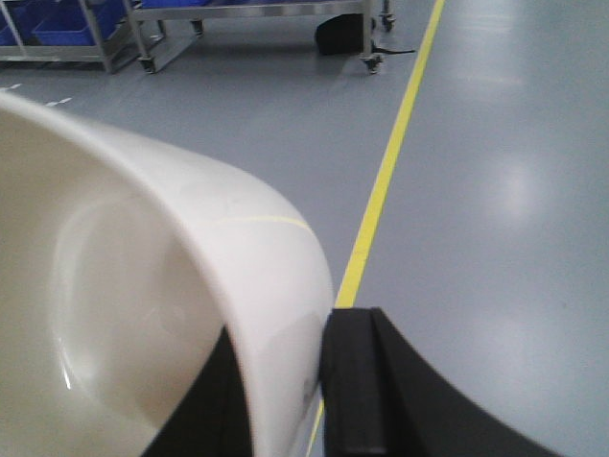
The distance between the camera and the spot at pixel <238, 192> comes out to 10.9 cm.
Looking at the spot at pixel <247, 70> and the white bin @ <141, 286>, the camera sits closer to the white bin @ <141, 286>.
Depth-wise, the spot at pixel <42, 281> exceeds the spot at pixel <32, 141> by 2.8 cm.
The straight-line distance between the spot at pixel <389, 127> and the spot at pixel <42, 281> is 209.9 cm.
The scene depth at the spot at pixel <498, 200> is 168.7 cm.
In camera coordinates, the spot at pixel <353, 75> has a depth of 259.8 cm.
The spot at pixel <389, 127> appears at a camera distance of 214.0 cm.
